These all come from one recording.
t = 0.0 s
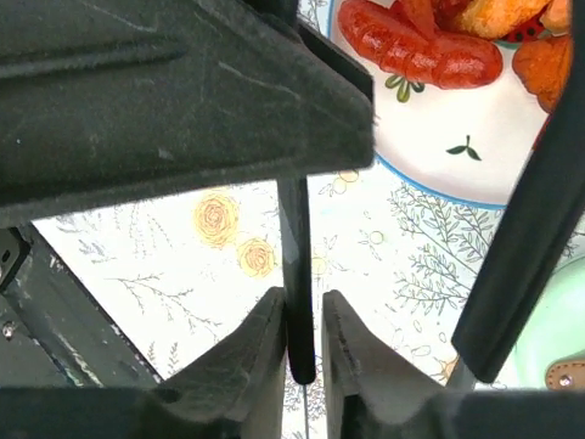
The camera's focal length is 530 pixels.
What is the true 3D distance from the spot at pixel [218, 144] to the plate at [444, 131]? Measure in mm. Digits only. 226
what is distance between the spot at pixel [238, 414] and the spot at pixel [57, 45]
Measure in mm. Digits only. 66
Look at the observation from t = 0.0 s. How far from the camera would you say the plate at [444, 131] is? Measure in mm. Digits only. 292
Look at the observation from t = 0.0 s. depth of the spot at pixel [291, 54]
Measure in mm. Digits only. 85
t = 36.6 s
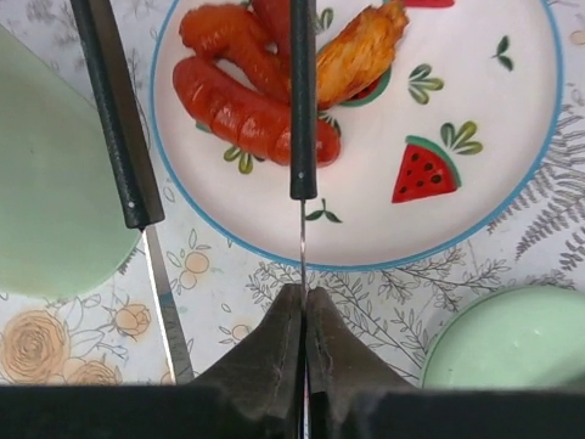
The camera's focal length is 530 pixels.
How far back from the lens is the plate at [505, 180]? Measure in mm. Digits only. 245
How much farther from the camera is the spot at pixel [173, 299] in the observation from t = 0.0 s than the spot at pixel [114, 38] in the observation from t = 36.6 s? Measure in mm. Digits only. 259
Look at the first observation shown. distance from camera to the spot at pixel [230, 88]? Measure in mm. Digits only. 88
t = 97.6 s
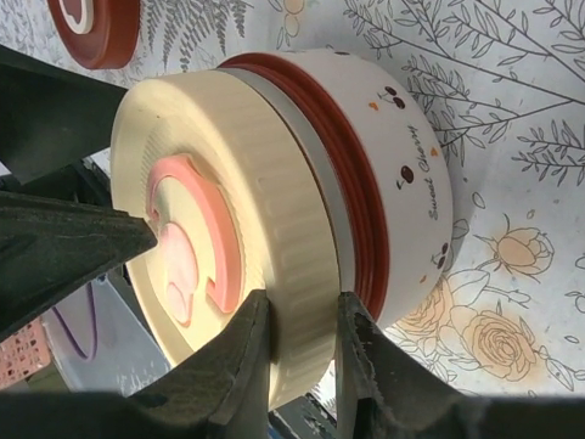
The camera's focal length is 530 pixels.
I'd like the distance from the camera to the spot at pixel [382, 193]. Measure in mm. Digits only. 152
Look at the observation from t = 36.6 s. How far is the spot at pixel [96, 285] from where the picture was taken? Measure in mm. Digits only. 279
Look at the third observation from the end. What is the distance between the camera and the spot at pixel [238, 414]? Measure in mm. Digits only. 61
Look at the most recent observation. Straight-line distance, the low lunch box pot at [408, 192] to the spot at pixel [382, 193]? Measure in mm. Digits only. 11
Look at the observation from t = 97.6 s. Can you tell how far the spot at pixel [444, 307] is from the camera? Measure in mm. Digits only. 201
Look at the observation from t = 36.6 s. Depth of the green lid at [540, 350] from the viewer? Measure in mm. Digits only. 218
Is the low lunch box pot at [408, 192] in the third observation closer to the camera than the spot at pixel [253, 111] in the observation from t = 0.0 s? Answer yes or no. No
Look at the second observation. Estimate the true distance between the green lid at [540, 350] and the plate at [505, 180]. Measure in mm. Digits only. 79
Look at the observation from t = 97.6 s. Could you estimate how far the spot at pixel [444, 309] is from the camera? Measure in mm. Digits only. 201
